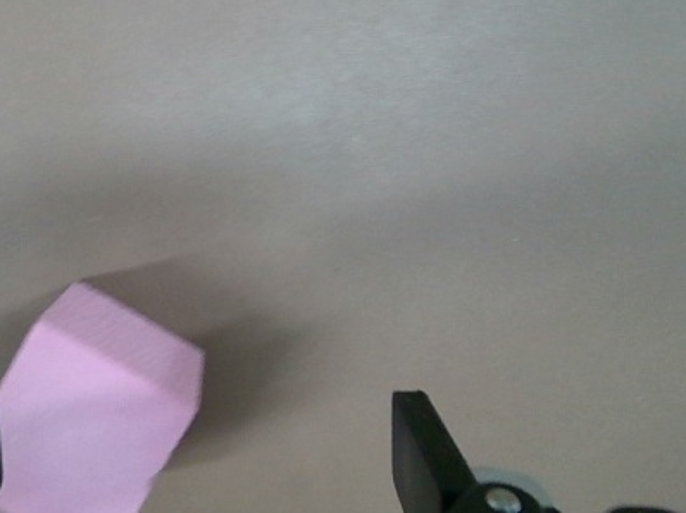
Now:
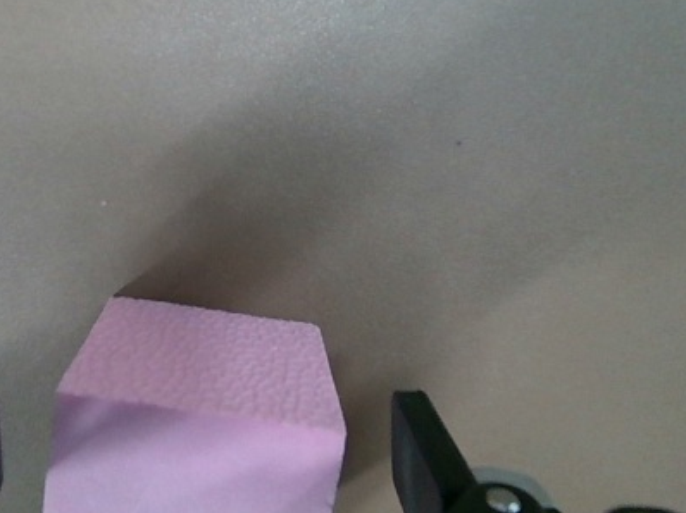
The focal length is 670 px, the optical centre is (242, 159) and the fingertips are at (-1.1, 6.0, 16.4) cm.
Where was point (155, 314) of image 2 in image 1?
[104, 302]
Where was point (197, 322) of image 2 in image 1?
[129, 317]
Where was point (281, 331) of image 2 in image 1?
[181, 344]
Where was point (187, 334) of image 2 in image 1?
[121, 321]
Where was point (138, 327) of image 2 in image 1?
[91, 305]
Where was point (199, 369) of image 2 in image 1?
[123, 343]
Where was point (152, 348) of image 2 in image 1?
[98, 320]
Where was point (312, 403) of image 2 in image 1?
[185, 387]
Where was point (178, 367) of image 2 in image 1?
[110, 337]
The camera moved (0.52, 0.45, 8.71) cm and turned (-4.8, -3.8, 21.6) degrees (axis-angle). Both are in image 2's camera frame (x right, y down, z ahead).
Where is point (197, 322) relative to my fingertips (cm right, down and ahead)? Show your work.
Match in image 1: (129, 317)
Lens distortion: small
With the camera's turn undone = (129, 317) rotated by (4.8, 3.8, -21.6) degrees = (229, 281)
Shift in y = 281 - 322 = -41 px
Pixels from centre = 281 - 159 = 122 px
Depth = (focal length * move down - pixels from centre * move ahead) / shift = (670 * 0.45 - 122 * 8.71) / (-41) = (301.5 - 1062.62) / (-41) = -761.12 / (-41) = 18.6 cm
Right of the camera = (x - centre x) * depth / focal length = (197 - 242) * 18.6 / 670 = -1.2 cm
Down from the camera = (y - centre y) * depth / focal length = (322 - 159) * 18.6 / 670 = 4.5 cm
Offset = (right, down, depth) - fingertips = (-1.2, 4.5, 18.6) - (-1.1, 6.0, 16.4) = (-0.1, -1.5, 2.2) cm
Between the fingers? no
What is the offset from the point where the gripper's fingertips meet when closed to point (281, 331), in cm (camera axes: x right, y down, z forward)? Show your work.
Match in image 1: (181, 344)
Lens distortion: small
With the camera's turn undone = (181, 344) rotated by (4.8, 3.8, -21.6) degrees = (286, 287)
Shift in y = 287 - 331 = -44 px
Pixels from centre = 287 - 159 = 128 px
Depth = (focal length * move down - pixels from centre * move ahead) / shift = (670 * 0.45 - 128 * 8.71) / (-44) = (301.5 - 1114.88) / (-44) = -813.38 / (-44) = 18.5 cm
Right of the camera = (x - centre x) * depth / focal length = (281 - 242) * 18.5 / 670 = 1.1 cm
Down from the camera = (y - centre y) * depth / focal length = (331 - 159) * 18.5 / 670 = 4.7 cm
Offset = (right, down, depth) - fingertips = (1.1, 4.7, 18.5) - (-1.1, 6.0, 16.4) = (2.2, -1.3, 2.1) cm
Between the fingers? no
